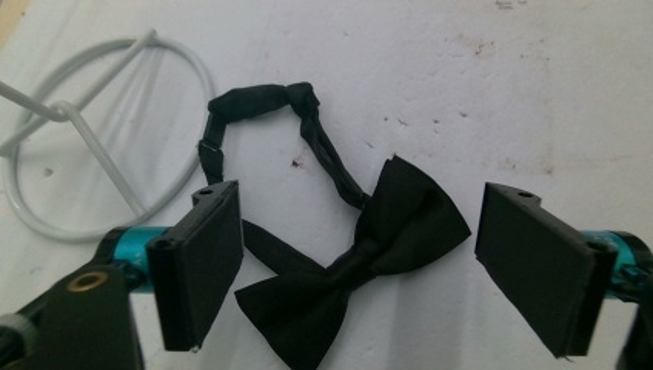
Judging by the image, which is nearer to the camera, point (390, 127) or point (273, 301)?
point (273, 301)

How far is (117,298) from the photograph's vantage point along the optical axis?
58mm

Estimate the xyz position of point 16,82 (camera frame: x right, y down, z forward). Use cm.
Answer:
(-21.5, -7.1, 23.0)

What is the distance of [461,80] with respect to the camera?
0.17 m

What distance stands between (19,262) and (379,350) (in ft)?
0.66

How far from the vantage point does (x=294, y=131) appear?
0.18m

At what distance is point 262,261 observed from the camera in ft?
0.51

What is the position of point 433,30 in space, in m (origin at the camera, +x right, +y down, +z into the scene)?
(0.060, -0.087, 0.188)

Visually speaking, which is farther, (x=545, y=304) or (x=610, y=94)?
(x=610, y=94)

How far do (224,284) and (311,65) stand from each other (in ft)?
0.47

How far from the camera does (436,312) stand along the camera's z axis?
0.466 feet

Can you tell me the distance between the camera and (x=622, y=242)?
74mm

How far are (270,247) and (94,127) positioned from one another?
0.471 ft

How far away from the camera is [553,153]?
15.5 cm

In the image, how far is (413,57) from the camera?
0.18 metres

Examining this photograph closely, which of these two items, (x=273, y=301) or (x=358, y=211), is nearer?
(x=273, y=301)

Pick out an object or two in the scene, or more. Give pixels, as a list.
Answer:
- black bow tie (362, 265)
